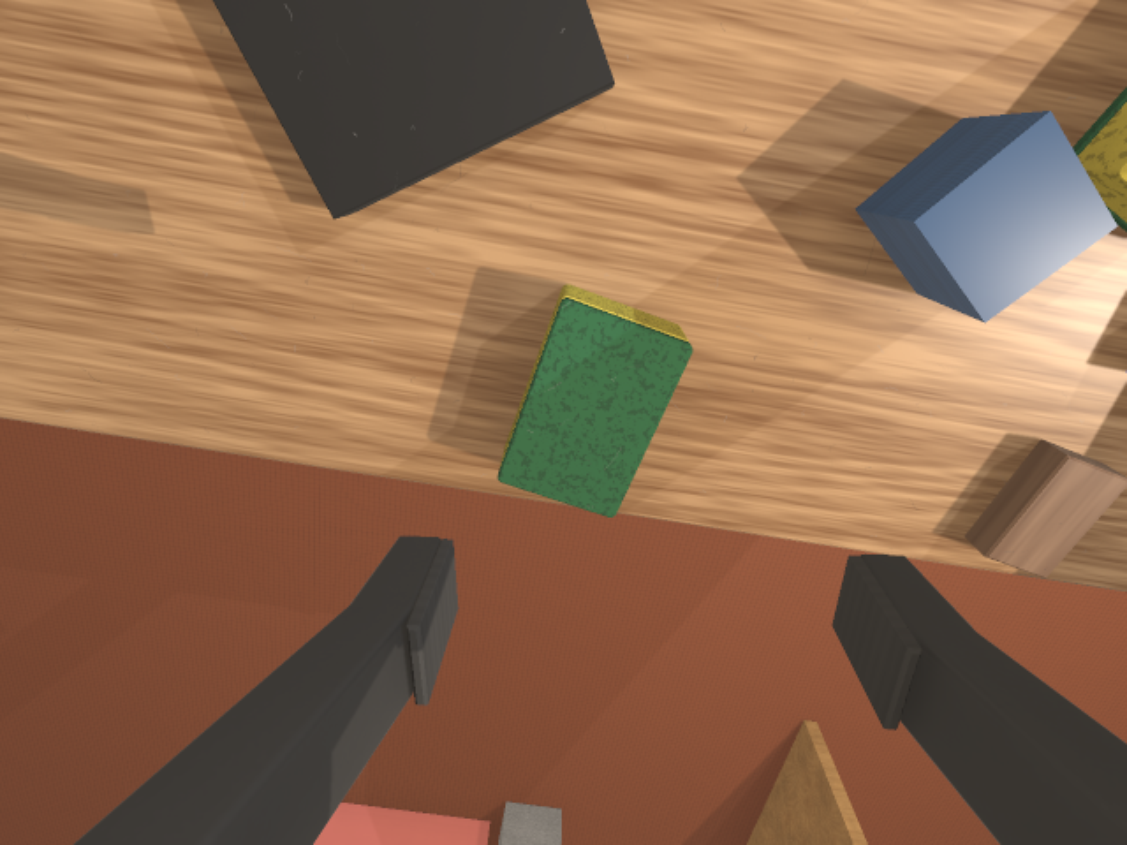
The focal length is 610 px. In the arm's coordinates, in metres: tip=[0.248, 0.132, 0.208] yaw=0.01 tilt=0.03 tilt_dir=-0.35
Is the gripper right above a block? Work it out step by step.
Block: at (1045, 509)
Spot straight below the gripper: (606, 335)
Offset right in the image: about 0.211 m
Offset up in the image: about -0.085 m
Image right, in the arm's axes = (cos(yaw), sin(yaw)) = (cos(0.01), sin(0.01)) = (1.000, 0.010)
Image up, in the arm's axes = (-sin(yaw), cos(yaw)) = (-0.010, 1.000)
Move = offset right * image right + offset up * image up = 0.211 * (1.000, 0.010) + (-0.085) * (-0.010, 1.000) = (0.212, -0.083) m
Goal = tip + move = (0.248, 0.132) + (0.212, -0.083) = (0.460, 0.049) m
Length of the move = sqrt(0.212^2 + (-0.083)^2) = 0.228 m
Lined up (within 0.02 m)? 0.228 >= 0.02, so no
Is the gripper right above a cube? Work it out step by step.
Cube: at (988, 212)
Spot straight below the gripper: (606, 335)
Offset right in the image: about 0.127 m
Offset up in the image: about 0.050 m
Image right, in the arm's axes = (cos(yaw), sin(yaw)) = (cos(0.01), sin(0.01)) = (1.000, 0.010)
Image up, in the arm's axes = (-sin(yaw), cos(yaw)) = (-0.010, 1.000)
Move = offset right * image right + offset up * image up = 0.127 * (1.000, 0.010) + 0.050 * (-0.010, 1.000) = (0.127, 0.051) m
Goal = tip + move = (0.248, 0.132) + (0.127, 0.051) = (0.375, 0.183) m
Length of the move = sqrt(0.127^2 + 0.051^2) = 0.137 m
Lined up (within 0.02 m)? 0.137 >= 0.02, so no
